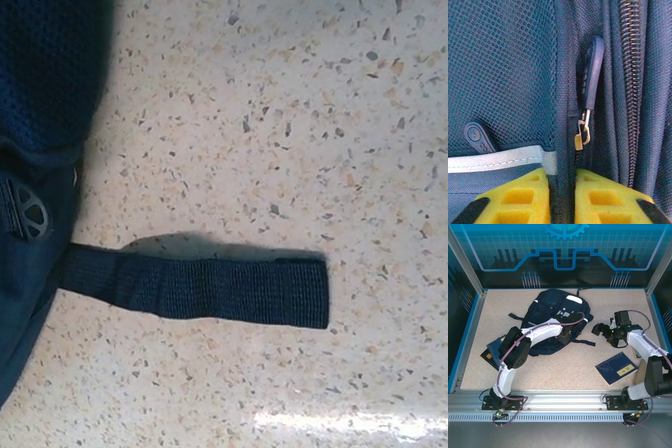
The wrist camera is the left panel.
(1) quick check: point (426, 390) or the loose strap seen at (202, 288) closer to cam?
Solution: Point (426, 390) is closest.
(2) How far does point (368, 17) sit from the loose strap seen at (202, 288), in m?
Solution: About 0.110 m.
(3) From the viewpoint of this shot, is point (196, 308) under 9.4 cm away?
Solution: no
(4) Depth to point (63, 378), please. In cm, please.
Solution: Estimated at 26.0 cm.
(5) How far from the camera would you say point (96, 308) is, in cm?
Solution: 23.6 cm, roughly.
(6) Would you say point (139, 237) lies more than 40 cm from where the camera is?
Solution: no
